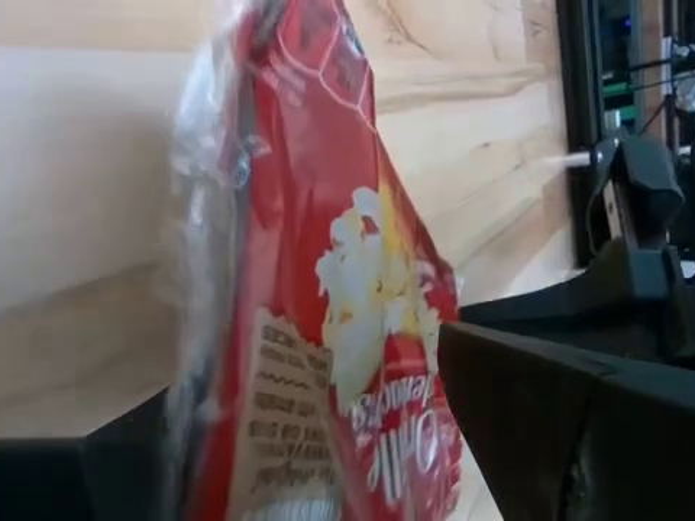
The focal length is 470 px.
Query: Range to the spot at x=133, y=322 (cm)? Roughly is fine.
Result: 11 cm
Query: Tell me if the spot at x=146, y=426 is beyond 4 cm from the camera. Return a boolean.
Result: True
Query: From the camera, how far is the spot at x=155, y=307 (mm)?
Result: 117 mm
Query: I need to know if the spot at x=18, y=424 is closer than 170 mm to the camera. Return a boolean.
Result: True
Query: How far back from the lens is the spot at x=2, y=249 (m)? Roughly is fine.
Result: 0.09 m
